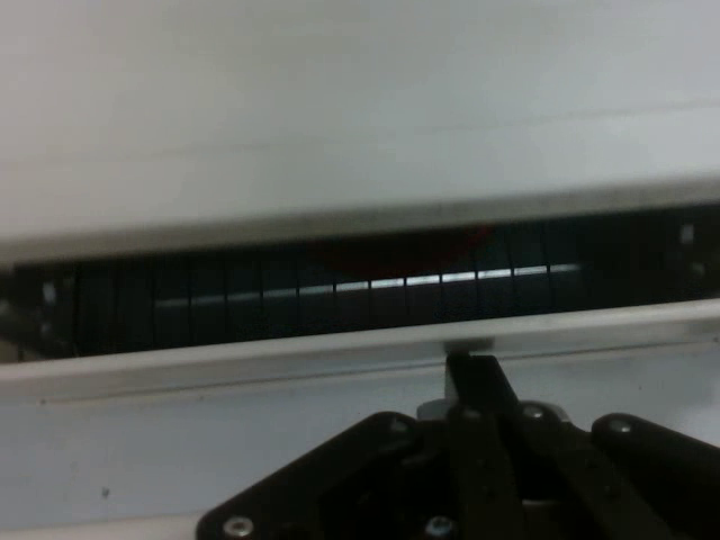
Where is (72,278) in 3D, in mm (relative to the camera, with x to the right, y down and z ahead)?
(-179, 6, 426)

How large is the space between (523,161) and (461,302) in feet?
1.015

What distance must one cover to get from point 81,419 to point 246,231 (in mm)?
351

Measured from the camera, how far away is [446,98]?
17.2 centimetres

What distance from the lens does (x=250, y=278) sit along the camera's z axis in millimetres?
474

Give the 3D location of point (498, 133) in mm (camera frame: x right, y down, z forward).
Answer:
(34, -34, 168)

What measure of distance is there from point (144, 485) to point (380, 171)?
1.179ft

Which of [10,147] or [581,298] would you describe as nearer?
[10,147]

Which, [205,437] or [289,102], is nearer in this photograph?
[289,102]

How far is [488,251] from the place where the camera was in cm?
47.8

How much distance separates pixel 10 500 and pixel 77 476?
4.5 cm

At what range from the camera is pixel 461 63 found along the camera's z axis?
0.575ft

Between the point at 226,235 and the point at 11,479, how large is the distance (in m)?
0.372

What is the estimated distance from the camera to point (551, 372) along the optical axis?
468mm

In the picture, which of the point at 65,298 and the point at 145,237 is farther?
the point at 65,298

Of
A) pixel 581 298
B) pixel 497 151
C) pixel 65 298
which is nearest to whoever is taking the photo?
pixel 497 151

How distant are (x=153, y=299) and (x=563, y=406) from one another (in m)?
0.287

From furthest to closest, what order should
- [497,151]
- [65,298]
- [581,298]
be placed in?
[581,298] → [65,298] → [497,151]

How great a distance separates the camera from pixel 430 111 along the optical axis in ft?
0.559

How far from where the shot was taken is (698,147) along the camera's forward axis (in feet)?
0.545

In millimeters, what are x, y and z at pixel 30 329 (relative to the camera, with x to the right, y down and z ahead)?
(-183, 33, 382)

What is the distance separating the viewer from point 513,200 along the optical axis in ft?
0.553

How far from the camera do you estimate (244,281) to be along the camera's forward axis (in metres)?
0.473
